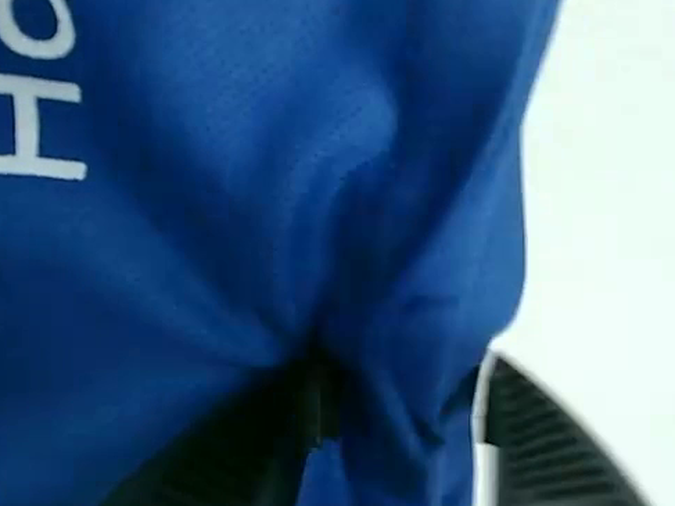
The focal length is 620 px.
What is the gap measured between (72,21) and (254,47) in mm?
27

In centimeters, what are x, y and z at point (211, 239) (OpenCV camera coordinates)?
(-2.2, -0.2, 11.2)

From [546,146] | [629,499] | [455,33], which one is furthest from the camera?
[546,146]

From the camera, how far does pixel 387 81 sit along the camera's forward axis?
0.365ft

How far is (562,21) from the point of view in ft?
0.402

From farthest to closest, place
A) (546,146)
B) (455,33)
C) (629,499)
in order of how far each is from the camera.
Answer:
(546,146) > (455,33) > (629,499)

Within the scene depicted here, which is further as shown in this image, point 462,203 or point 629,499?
point 462,203

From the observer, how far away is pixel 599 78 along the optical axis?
12.4cm

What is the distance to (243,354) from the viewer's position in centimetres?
11.9

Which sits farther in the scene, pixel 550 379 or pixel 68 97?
pixel 550 379

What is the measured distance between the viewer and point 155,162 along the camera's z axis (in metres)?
0.108

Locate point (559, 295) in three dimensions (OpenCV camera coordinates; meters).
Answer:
(0.048, 0.009, 0.134)

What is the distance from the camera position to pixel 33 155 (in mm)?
106

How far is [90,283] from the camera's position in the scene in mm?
110

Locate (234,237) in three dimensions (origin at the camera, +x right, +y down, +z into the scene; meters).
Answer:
(-0.018, -0.003, 0.111)

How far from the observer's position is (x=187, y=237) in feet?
0.368

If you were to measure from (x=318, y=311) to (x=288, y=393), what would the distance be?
0.016 m

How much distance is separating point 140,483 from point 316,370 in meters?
0.040

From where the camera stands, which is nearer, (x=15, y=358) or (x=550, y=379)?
(x=15, y=358)

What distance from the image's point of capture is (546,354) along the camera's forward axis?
136 millimetres

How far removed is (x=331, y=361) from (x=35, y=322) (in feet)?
0.172

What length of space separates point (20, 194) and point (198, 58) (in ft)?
0.120

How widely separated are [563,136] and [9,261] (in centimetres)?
10.5
